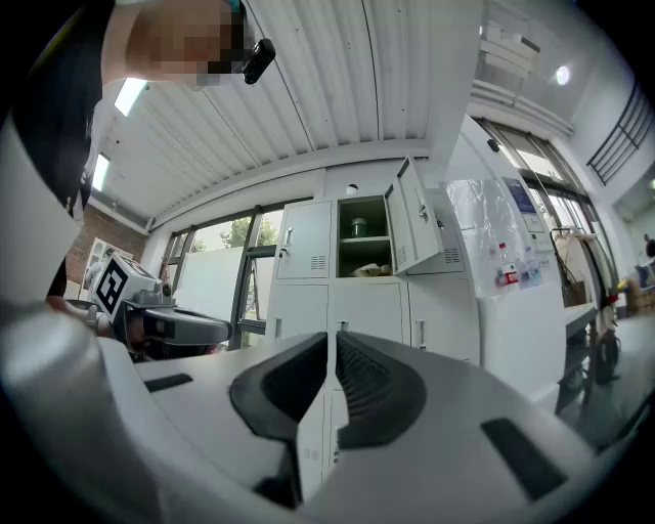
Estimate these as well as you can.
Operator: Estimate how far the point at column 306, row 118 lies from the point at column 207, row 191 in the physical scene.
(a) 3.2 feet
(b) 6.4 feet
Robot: (b) 6.4 feet
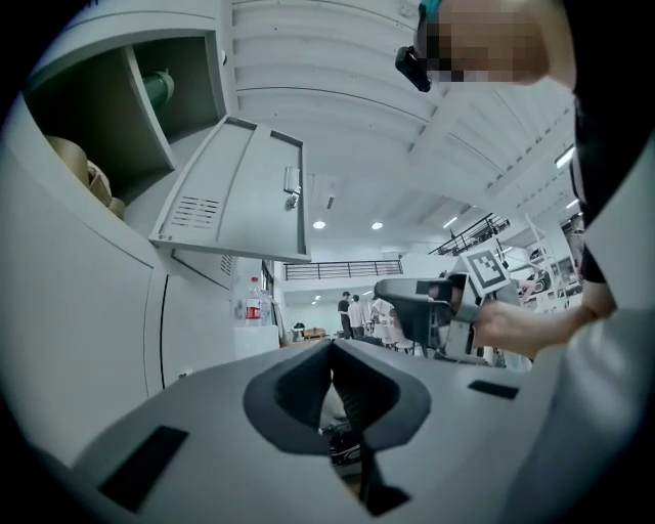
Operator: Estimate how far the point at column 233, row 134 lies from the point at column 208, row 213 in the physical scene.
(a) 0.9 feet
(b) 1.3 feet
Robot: (a) 0.9 feet
